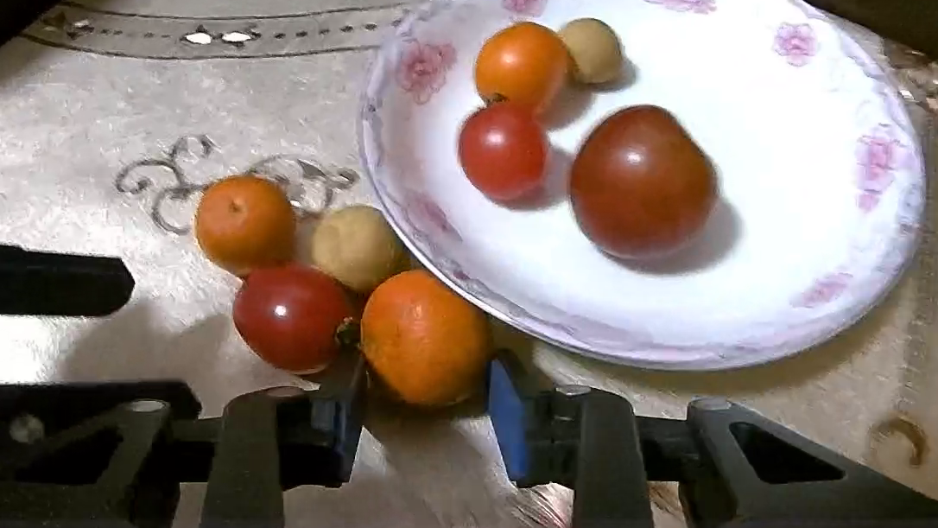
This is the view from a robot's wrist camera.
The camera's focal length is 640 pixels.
Operator: Which word wrongly describes where the small brown round fruit located at <642, 187> is relative to the orange located at <426, 339>, right or left?
Robot: left
Operator: Listing the orange located at <426, 339> and the small brown round fruit located at <642, 187> by position from left to right, someone accidentally reversed the order. Which ended up last, the orange located at <426, 339> or the small brown round fruit located at <642, 187>?
Robot: the orange
